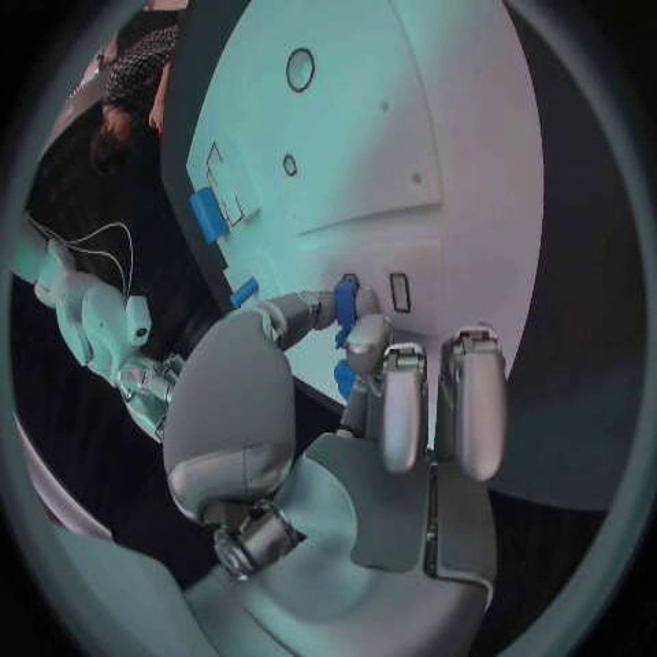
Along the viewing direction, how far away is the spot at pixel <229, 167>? 0.126 m
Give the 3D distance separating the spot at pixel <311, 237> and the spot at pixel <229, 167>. 0.095 m
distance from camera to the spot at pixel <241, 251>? 0.227 m
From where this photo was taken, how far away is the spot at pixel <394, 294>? 0.114 m
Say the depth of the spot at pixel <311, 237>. 0.136 m
